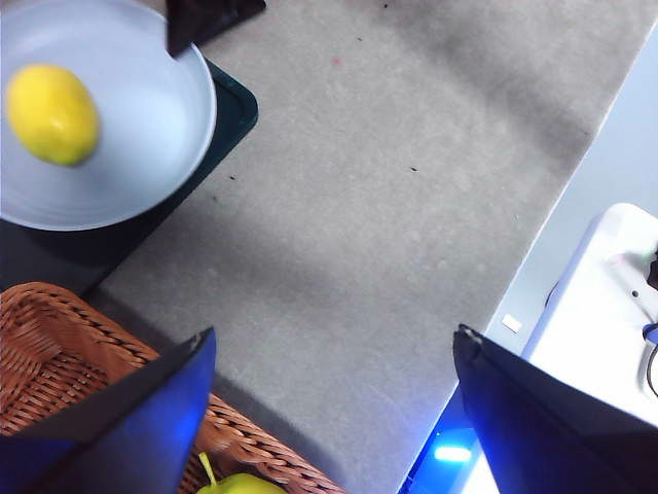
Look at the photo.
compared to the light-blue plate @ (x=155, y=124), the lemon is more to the left in this shot.
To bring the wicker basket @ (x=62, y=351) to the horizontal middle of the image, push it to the right.
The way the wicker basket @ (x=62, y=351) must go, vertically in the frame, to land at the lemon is up.
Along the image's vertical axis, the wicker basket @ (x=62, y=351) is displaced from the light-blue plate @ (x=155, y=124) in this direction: down.
